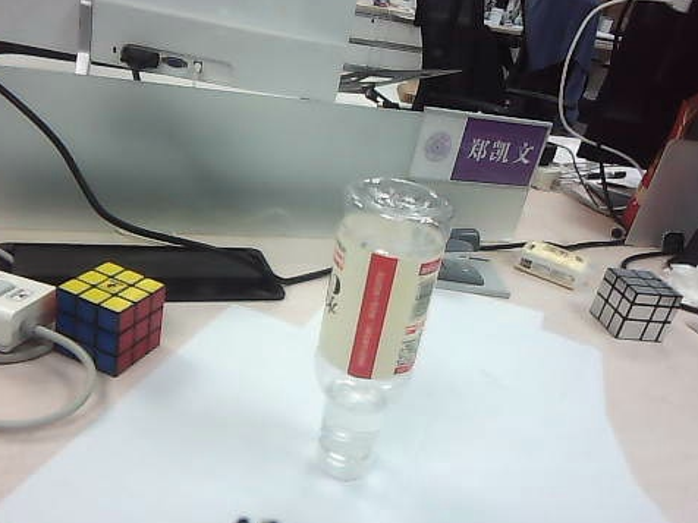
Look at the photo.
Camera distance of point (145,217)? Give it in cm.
72.9 cm or so.

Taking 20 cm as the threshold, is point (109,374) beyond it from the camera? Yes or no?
Yes

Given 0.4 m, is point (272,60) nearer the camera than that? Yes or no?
No

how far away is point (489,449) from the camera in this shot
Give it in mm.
Approximately 515 mm.

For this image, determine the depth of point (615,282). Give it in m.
I'd say 0.742 m.

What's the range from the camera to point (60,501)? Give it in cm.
I'd say 38.7 cm.

